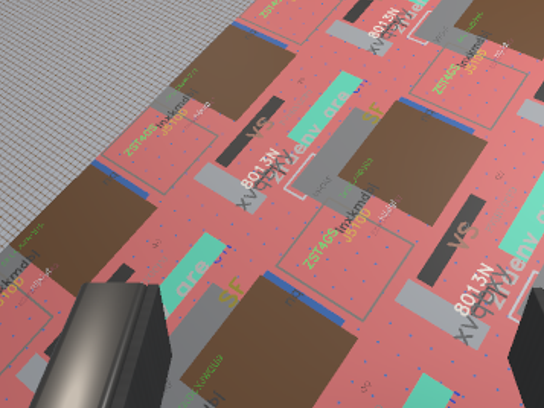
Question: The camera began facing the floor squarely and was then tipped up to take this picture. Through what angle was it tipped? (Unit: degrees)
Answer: 31°

